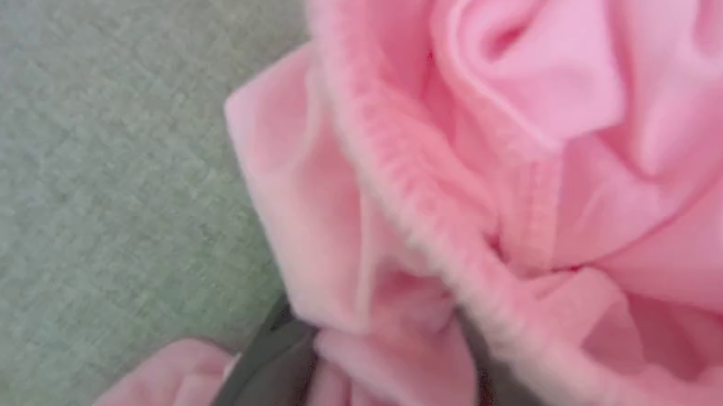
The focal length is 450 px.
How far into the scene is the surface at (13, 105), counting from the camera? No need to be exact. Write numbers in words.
Ten centimetres.
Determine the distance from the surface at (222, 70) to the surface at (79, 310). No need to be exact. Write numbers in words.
Six centimetres.
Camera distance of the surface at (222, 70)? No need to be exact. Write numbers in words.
Nine centimetres.
